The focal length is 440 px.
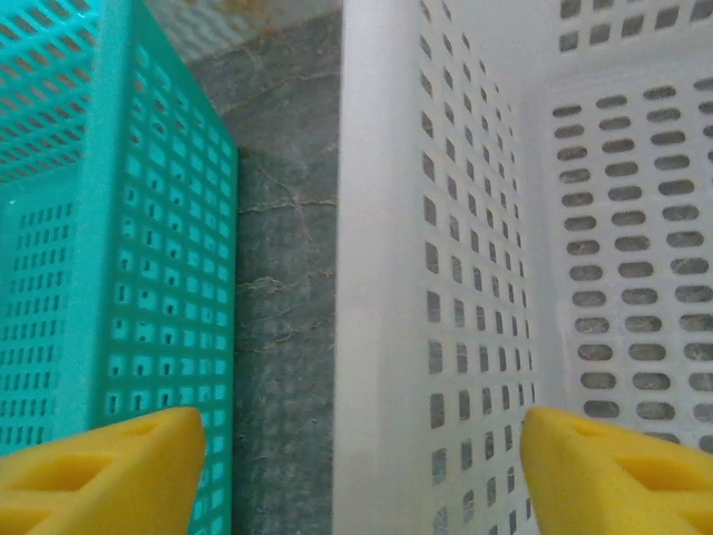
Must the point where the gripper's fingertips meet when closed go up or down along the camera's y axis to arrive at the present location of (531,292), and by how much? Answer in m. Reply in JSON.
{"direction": "up", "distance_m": 0.024}

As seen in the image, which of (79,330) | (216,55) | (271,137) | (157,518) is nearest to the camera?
(157,518)

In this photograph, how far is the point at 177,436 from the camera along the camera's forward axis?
0.08m

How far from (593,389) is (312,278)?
0.405ft

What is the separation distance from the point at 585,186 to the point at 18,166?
1.056 ft

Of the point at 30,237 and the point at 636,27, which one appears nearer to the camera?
the point at 636,27

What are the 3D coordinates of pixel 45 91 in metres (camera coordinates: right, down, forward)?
(-0.160, -0.087, 0.219)

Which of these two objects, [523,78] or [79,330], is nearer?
[79,330]

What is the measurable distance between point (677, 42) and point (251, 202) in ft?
0.64

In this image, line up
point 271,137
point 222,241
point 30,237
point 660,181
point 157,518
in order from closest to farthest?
1. point 157,518
2. point 660,181
3. point 222,241
4. point 271,137
5. point 30,237

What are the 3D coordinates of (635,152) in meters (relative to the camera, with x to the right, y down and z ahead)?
(0.102, -0.042, 0.161)

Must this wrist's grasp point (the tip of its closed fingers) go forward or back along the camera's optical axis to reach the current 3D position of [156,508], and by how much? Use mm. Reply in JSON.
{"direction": "back", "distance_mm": 18}

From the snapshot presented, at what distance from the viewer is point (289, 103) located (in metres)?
0.23

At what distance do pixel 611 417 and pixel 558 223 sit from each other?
7.1 cm

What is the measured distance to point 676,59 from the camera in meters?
0.16

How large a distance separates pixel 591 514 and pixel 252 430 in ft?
0.54

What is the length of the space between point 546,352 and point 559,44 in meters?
0.12

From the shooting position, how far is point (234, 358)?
0.21 metres

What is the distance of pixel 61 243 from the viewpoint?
0.27m

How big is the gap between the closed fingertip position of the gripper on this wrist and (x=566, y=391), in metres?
0.09

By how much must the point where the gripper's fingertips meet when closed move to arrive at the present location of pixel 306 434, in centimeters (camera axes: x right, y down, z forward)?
(-2.4, 4.0, 9.8)

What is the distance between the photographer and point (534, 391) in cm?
15.6

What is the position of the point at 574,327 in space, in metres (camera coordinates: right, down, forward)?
(0.077, 0.023, 0.156)

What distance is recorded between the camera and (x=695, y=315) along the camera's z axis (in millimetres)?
144

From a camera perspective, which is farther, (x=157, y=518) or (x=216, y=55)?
(x=216, y=55)

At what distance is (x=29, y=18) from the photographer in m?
0.18

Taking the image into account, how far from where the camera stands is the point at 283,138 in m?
0.23
